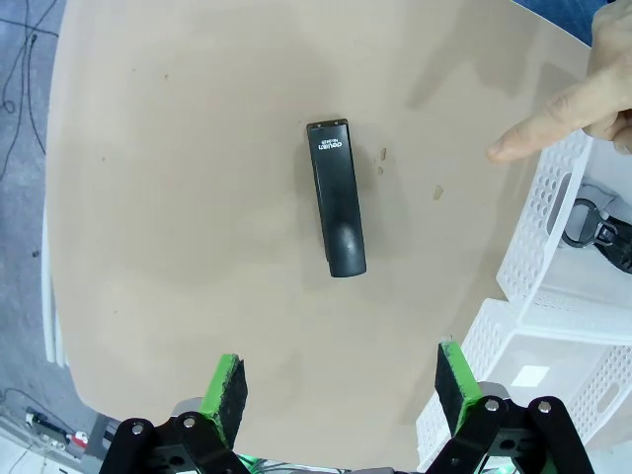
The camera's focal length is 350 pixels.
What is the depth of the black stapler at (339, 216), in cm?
25.8
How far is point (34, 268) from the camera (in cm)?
132.2
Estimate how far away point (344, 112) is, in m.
0.266
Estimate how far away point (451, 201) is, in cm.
29.8
